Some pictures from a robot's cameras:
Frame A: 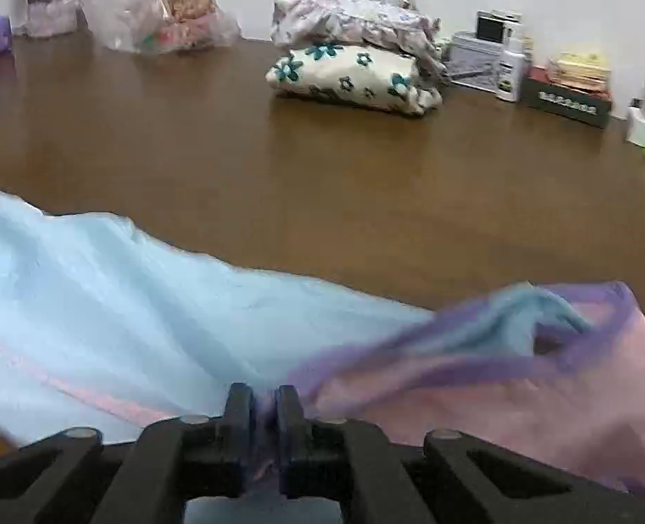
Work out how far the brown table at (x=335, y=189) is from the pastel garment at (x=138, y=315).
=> approximately 178mm
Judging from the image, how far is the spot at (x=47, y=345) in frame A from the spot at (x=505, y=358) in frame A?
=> approximately 192mm
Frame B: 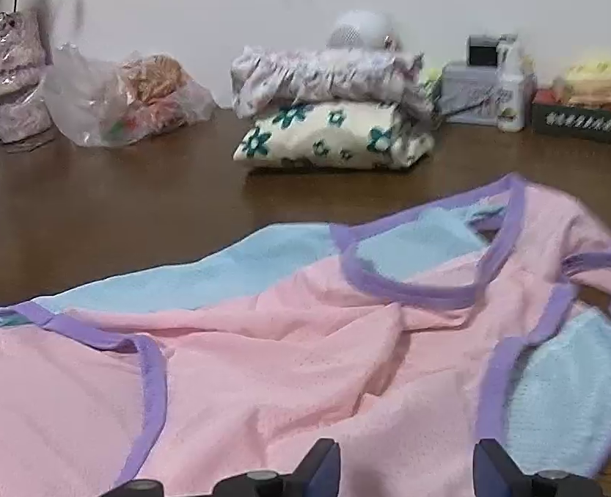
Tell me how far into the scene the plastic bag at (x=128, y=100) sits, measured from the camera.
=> approximately 681mm
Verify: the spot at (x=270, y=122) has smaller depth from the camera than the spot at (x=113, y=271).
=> no
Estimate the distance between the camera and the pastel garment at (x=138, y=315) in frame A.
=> approximately 215mm
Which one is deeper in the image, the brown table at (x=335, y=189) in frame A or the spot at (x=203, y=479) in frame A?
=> the brown table at (x=335, y=189) in frame A
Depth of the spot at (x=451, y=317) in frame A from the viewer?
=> approximately 220mm
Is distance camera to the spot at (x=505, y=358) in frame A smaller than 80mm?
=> no
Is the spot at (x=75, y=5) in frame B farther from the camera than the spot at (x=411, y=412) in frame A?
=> yes
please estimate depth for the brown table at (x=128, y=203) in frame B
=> approximately 496mm
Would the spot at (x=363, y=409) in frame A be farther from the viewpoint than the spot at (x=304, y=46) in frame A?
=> no
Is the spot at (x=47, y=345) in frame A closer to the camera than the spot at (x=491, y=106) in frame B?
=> yes
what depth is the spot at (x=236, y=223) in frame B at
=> approximately 413mm
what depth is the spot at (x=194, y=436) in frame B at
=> approximately 213mm
